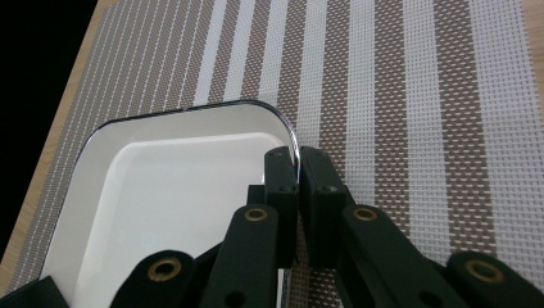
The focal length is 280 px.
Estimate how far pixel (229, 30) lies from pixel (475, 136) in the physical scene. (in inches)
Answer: 5.4 in
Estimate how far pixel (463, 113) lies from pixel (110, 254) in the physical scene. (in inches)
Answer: 7.2 in
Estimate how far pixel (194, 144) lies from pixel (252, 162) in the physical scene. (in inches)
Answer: 1.8 in
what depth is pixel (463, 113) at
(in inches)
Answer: 3.7 in
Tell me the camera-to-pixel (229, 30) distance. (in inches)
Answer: 6.6 in
